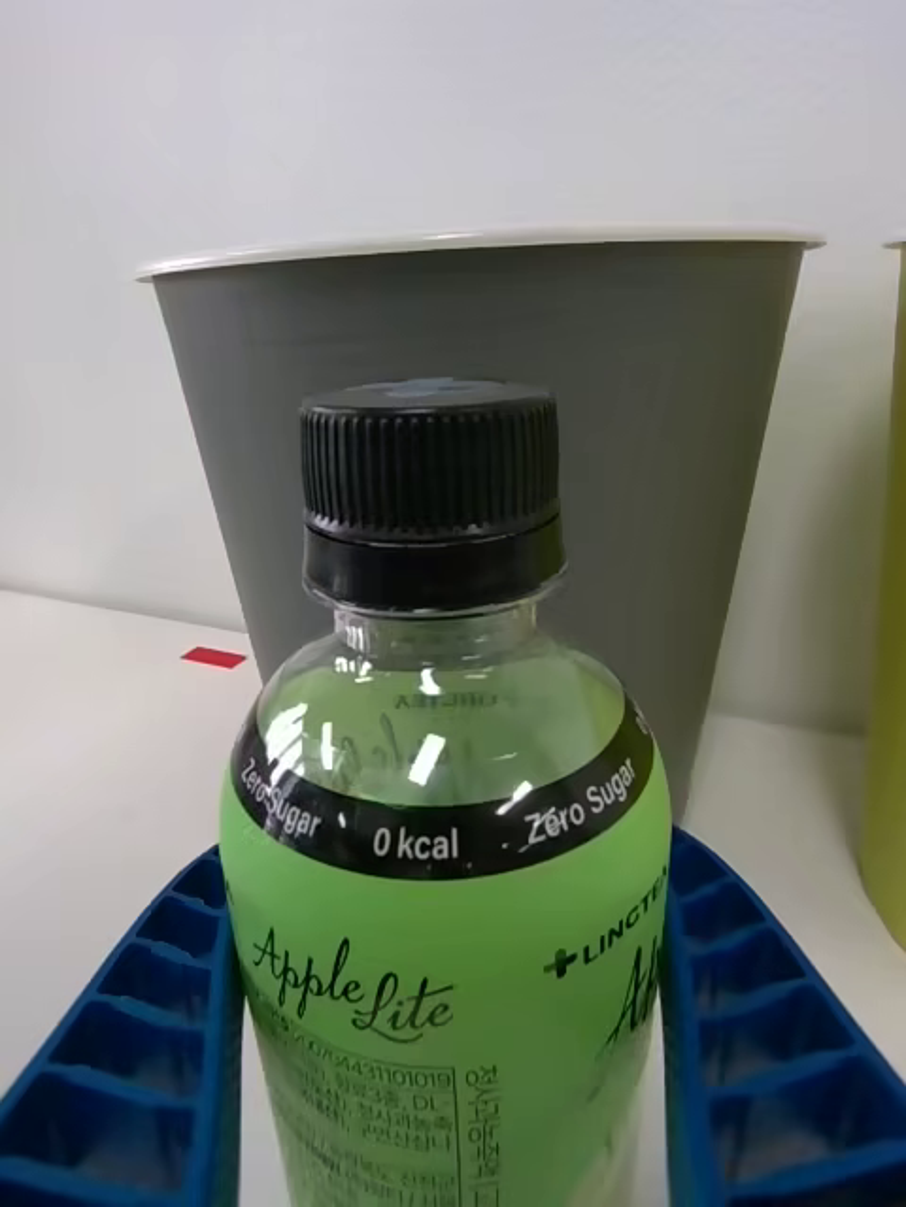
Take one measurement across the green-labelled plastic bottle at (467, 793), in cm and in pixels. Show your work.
Real span ≈ 6.0 cm
Opposite edges: (223, 793), (667, 793)
Span in the image = 667 - 223 = 444 px
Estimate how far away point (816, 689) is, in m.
0.381
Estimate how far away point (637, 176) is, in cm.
31.5
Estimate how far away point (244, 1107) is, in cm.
21.5
